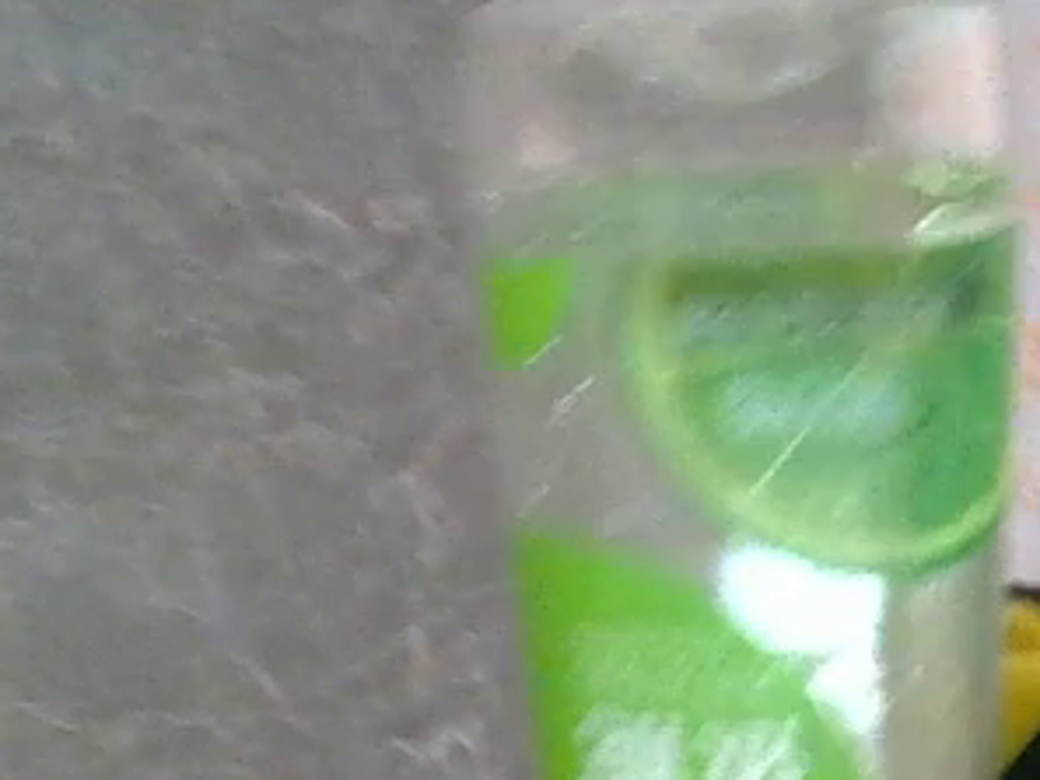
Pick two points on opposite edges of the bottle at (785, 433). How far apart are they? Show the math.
Physical size ≈ 5.4 cm
Edge pixels: (501, 460), (1010, 413)
Size in pixels = √((1010 − 501)² + (460 − 413)²) = 511 px
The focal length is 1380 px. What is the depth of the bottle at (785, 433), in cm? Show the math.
Distance = focal length × physical size ÷ size in pixels = 1380 × 5.4 ÷ 511 = 14.6 cm
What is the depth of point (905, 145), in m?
0.13
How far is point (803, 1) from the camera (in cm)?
13.3
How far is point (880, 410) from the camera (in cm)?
13.8
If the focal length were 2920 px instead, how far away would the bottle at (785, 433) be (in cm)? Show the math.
Distance = focal length × physical size ÷ size in pixels = 2920 × 5.4 ÷ 511 = 30.9 cm
